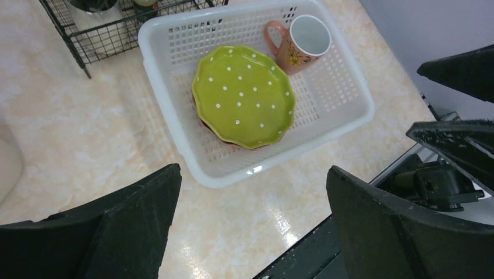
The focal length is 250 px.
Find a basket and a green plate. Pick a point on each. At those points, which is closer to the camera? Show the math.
Basket: at (179, 38), depth ≈ 40.3 cm
Green plate: at (244, 98), depth ≈ 45.9 cm
Compare the depths: 40.3 < 45.9
Closer to the camera: basket
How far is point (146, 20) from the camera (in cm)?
39.4
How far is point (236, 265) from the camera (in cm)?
41.5
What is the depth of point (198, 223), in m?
0.414
